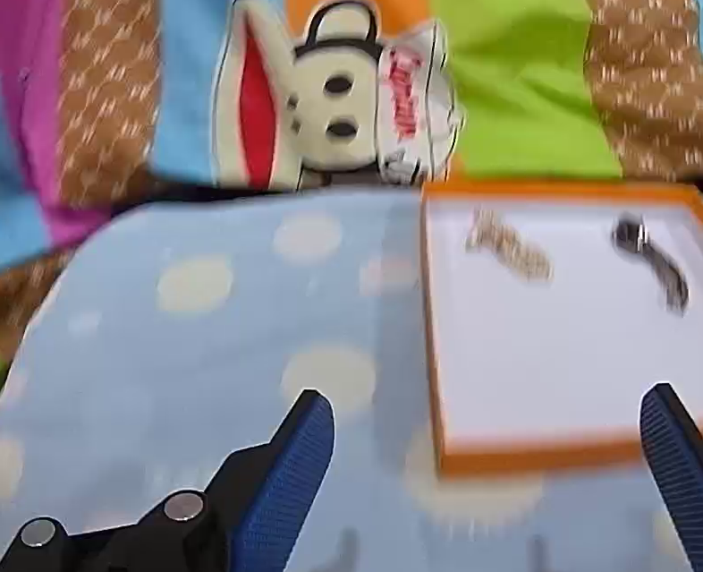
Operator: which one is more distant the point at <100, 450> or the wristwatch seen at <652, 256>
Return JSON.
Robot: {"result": "wristwatch seen at <652, 256>"}
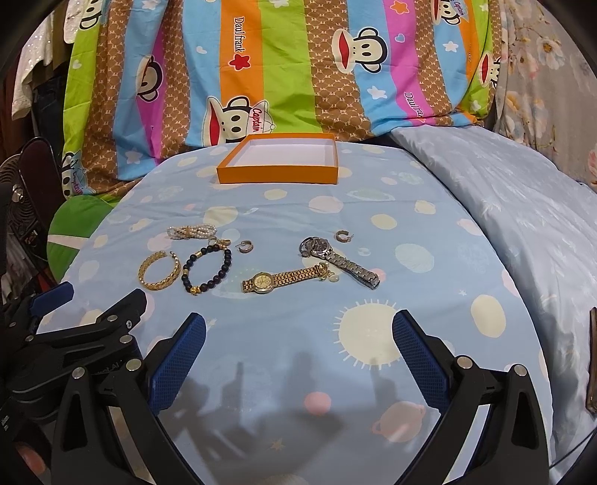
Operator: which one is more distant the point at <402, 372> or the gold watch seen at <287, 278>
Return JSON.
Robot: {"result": "gold watch seen at <287, 278>"}
